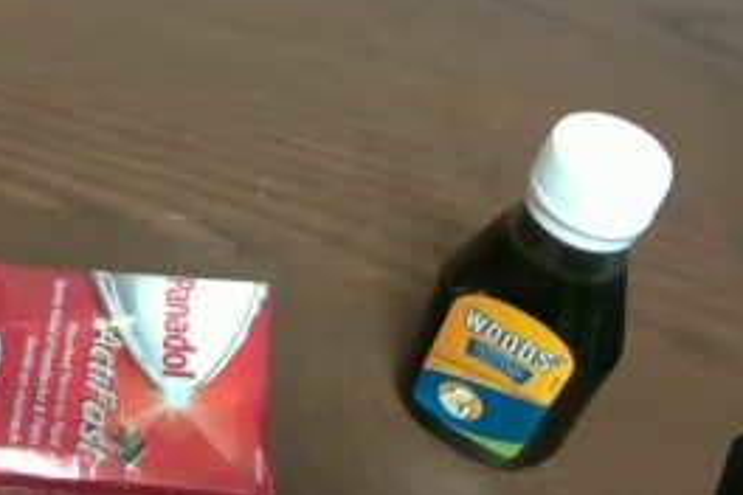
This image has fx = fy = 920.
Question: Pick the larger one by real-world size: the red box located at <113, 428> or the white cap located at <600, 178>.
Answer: the red box

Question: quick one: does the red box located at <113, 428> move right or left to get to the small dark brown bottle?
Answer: right

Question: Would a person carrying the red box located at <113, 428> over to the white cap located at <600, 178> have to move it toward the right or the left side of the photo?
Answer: right

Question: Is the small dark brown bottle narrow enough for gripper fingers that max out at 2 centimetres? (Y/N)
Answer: N

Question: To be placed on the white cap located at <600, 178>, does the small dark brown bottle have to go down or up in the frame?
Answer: up

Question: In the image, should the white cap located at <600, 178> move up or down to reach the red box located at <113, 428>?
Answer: down

